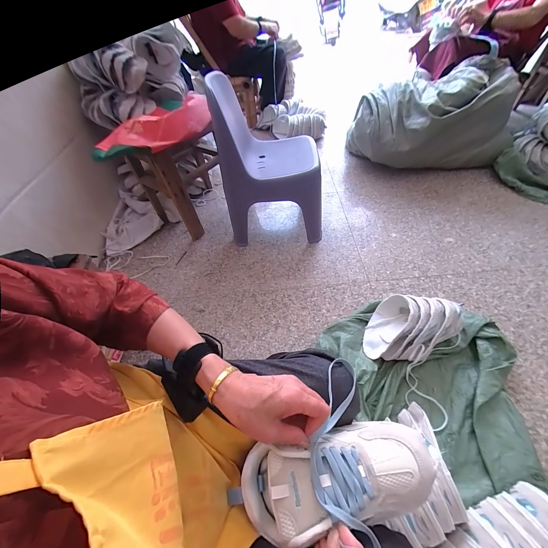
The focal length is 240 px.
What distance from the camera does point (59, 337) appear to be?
0.230m

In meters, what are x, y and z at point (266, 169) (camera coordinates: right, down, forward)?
(-0.029, -0.423, 0.961)

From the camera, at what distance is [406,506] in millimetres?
277

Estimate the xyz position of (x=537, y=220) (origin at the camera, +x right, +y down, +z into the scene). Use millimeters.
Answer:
(1198, -241, 1081)

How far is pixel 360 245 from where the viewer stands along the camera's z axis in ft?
3.513

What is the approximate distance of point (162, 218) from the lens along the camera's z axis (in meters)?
1.163

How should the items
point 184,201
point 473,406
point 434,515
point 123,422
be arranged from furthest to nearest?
point 184,201, point 473,406, point 434,515, point 123,422

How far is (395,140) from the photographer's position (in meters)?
1.190

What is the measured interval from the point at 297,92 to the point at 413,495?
2.352 meters

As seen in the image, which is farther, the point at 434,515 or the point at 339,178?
the point at 339,178

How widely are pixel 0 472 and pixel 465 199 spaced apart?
163.9 cm

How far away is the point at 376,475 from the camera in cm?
28.0

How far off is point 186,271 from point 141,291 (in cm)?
71.9

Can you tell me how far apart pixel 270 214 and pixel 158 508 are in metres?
1.133

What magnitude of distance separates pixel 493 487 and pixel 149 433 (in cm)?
80.8

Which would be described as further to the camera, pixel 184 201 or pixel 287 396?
pixel 184 201

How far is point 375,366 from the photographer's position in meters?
0.738

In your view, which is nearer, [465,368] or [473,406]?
[473,406]

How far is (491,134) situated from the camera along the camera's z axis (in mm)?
1256

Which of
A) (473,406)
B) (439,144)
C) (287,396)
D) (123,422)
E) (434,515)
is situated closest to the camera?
(123,422)

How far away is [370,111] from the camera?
1279 millimetres

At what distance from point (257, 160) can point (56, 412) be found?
940 mm

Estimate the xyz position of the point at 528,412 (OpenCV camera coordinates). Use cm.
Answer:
(70.7, 38.4, 66.2)
